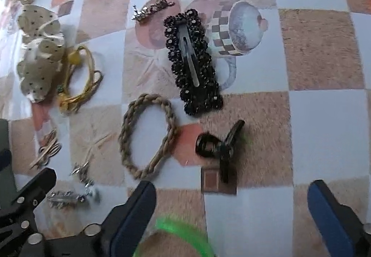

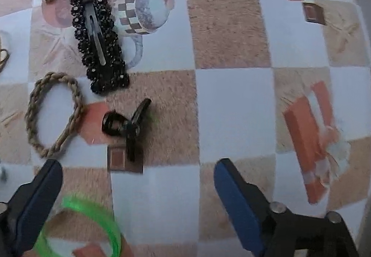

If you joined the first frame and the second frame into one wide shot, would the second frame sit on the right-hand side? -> yes
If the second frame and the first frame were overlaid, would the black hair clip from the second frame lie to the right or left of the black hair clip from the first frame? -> left
